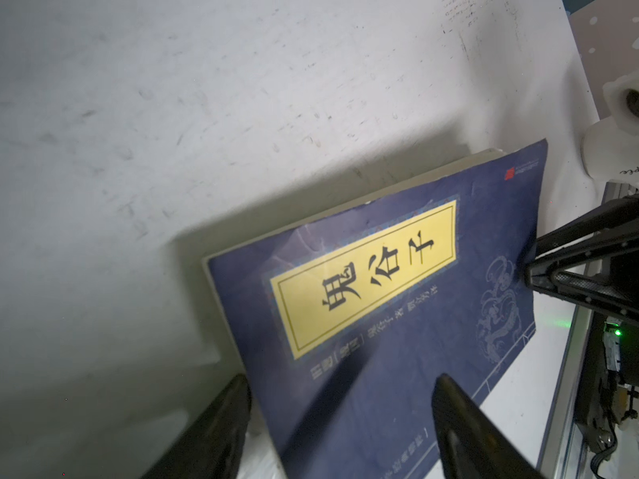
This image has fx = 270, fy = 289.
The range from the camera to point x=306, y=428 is 9.4 cm.
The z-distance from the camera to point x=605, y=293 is 14.2 cm.
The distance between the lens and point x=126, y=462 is 8.2 cm.
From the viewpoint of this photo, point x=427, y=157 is 14.8 cm away.
